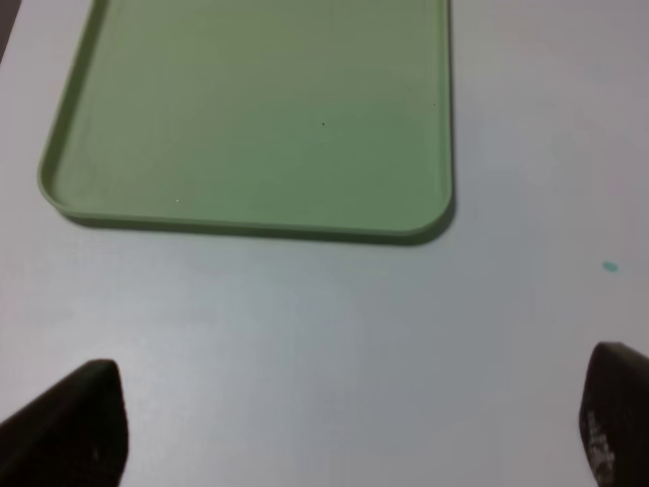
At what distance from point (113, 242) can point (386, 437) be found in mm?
200

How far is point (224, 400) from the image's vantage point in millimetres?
336

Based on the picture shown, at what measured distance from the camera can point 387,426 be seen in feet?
1.072

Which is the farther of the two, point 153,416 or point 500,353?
point 500,353

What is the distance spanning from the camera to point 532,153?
0.401m

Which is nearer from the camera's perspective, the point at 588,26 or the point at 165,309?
the point at 165,309

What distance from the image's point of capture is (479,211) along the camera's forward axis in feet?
1.255

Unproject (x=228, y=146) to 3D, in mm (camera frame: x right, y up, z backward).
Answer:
(-66, 66, -405)

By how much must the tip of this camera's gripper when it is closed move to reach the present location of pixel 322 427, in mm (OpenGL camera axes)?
(-7, -66, -204)

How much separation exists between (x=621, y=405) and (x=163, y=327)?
29.6 cm

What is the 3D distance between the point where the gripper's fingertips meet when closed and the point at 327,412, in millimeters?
216

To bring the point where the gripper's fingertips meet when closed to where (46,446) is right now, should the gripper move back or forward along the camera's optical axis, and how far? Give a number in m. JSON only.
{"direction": "back", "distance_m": 0.039}

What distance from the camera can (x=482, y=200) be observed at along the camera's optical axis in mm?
386

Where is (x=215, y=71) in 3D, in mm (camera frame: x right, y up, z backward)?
(-80, 123, -433)

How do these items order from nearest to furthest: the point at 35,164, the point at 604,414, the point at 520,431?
the point at 604,414 → the point at 520,431 → the point at 35,164

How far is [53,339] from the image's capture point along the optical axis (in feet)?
1.158

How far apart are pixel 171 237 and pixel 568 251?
9.45 inches

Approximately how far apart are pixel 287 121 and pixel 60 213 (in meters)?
0.156

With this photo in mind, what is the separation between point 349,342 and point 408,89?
0.183m

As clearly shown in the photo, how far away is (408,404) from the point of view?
332 mm

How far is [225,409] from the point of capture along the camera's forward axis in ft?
1.094

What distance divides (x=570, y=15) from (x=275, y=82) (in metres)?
0.222

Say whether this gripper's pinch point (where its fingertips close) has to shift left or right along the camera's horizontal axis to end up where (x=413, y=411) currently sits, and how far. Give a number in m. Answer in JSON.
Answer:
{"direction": "right", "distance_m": 0.041}

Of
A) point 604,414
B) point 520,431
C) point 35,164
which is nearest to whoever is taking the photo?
point 604,414

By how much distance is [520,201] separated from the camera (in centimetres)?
38.5

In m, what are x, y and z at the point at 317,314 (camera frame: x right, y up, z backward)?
(-0.007, -0.039, -0.356)

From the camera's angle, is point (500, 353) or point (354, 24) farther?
point (354, 24)
